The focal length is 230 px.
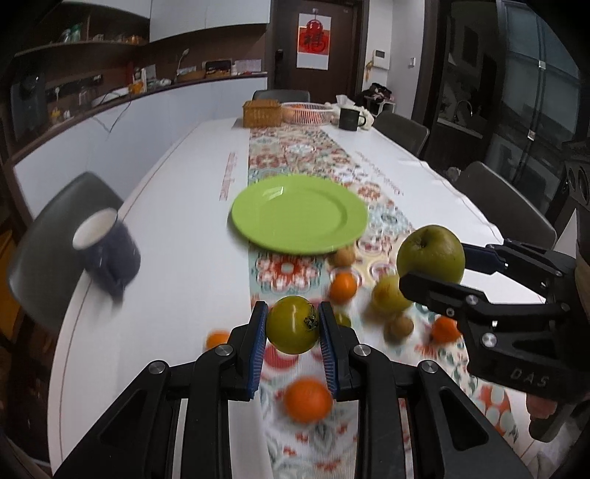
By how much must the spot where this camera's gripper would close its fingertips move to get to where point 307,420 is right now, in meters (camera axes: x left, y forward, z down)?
(-0.012, 0.009, 0.098)

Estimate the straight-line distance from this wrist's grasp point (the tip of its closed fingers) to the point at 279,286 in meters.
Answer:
0.139

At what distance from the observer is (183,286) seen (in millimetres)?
261

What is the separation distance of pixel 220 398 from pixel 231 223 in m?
0.323

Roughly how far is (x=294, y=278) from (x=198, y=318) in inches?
4.96

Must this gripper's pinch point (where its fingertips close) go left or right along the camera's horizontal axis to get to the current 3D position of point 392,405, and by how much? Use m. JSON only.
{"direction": "right", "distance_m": 0.029}

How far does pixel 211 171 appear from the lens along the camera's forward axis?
50.4cm

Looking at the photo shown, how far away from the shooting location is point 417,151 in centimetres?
71.4

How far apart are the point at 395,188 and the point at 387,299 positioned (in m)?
0.358

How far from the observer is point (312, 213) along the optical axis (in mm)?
372

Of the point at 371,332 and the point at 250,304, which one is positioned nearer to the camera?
the point at 371,332

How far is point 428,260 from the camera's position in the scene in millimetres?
114

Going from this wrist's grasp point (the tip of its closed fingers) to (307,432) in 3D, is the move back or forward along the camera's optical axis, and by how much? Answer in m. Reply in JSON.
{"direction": "forward", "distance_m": 0.020}

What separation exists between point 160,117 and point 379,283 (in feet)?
6.259

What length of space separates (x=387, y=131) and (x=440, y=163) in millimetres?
1512

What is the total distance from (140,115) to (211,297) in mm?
1526

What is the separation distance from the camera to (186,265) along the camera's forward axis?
0.938 ft

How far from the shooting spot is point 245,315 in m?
0.238

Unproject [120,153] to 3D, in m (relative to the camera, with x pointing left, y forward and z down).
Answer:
(0.958, 0.902, -0.539)

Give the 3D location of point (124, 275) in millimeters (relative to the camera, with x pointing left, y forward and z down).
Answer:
(224, 240, 33)

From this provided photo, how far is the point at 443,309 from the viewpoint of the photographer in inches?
3.74

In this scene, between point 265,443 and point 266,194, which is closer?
point 265,443

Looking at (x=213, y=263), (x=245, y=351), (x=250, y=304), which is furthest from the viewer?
(x=213, y=263)

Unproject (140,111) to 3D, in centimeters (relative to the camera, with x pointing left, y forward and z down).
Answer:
(99.5, 102.4, -91.4)

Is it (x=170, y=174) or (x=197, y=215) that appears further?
(x=170, y=174)

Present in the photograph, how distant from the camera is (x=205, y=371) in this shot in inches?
2.51

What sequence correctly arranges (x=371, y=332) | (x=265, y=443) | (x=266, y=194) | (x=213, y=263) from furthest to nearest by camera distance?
(x=266, y=194) > (x=213, y=263) > (x=371, y=332) > (x=265, y=443)
